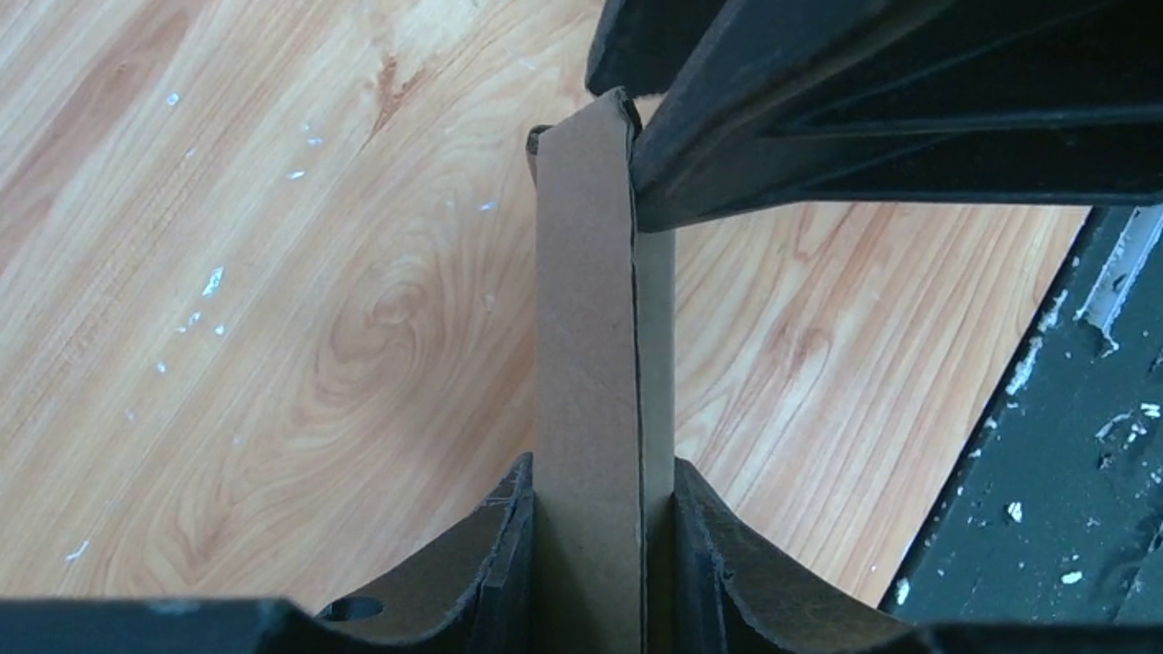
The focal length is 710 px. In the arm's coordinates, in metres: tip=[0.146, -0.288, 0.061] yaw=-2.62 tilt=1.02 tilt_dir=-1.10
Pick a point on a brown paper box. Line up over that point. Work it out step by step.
Brown paper box: pixel (606, 271)
Where the gripper would land: (605, 472)
Gap right in the picture ≈ -0.003 m
Gap up in the picture ≈ 0.032 m
Picture right, in the arm's axes = (cos(yaw), sin(yaw)) = (cos(-2.62), sin(-2.62)) = (-0.867, -0.498)
Picture up, in the arm's axes = (-sin(yaw), cos(yaw)) = (0.498, -0.867)
Move = gap right × picture right + gap up × picture up = -0.003 × (-0.867, -0.498) + 0.032 × (0.498, -0.867) = (0.019, -0.026) m
Target = tip + move = (0.146, -0.288) + (0.019, -0.026) = (0.165, -0.314) m
Length of the move = √(0.019² + (-0.026)²) = 0.032 m
Lined up before the move (within 0.02 m)? 0.032 ≥ 0.02, so no
